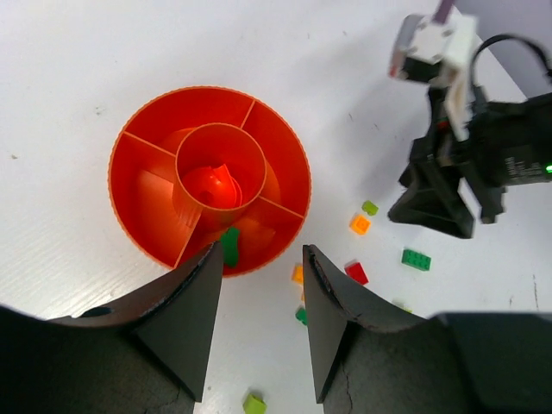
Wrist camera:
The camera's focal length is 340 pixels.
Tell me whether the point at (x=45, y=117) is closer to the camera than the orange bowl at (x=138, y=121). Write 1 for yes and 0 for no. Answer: 0
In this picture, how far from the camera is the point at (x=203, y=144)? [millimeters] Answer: 254
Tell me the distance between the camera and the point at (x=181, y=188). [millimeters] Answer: 220
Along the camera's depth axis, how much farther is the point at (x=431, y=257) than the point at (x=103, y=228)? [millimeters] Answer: 97
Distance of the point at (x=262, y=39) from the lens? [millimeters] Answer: 399
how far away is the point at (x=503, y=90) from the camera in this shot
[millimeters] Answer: 505
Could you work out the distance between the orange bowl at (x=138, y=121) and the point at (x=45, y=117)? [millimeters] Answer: 133
